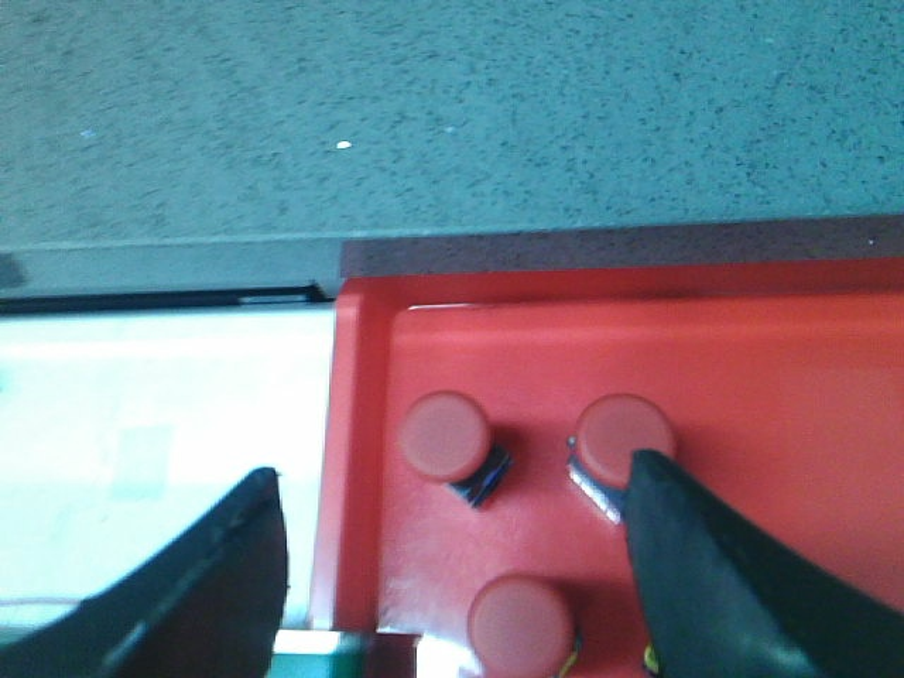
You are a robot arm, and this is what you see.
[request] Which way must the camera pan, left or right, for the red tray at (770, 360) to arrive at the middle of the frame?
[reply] right
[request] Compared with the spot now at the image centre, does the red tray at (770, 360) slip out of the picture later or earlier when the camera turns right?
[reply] later
